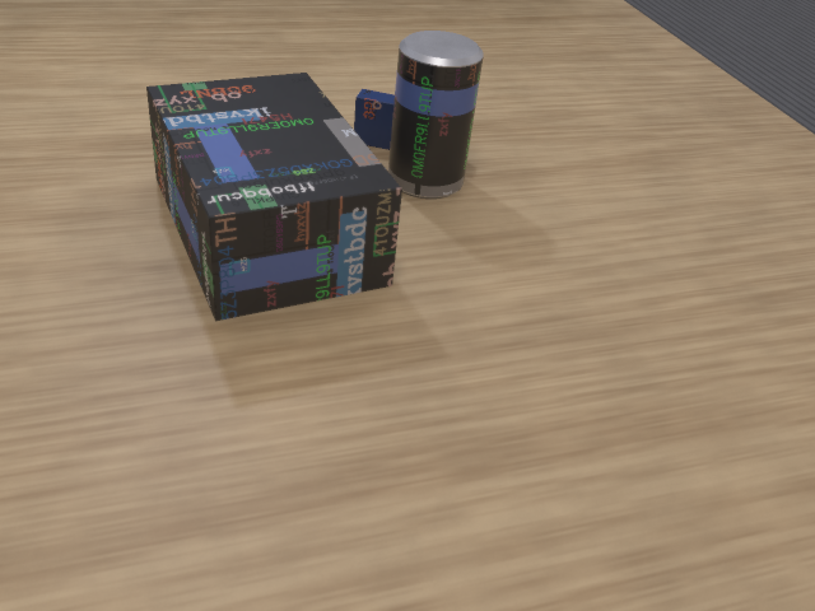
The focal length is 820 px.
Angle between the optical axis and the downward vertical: 52°
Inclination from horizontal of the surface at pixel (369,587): 0°
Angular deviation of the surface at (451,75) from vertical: 0°
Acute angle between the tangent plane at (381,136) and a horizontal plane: 90°
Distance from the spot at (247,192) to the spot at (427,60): 0.19 m
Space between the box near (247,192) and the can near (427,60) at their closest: 0.06 m
